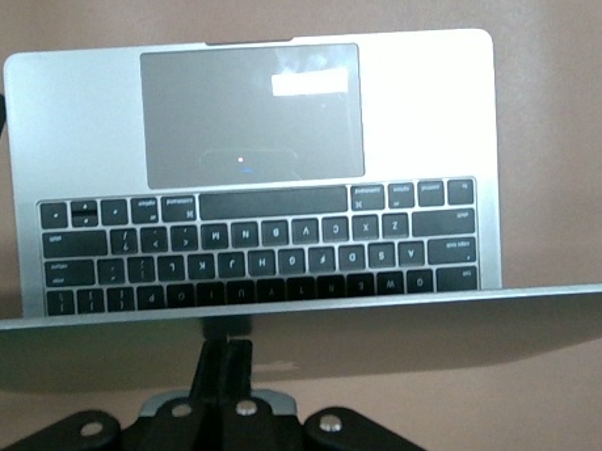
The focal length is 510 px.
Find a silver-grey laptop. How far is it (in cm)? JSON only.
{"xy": [295, 173], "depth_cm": 31.4}
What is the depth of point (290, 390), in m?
0.325
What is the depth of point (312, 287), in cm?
31.6
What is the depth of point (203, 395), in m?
0.128
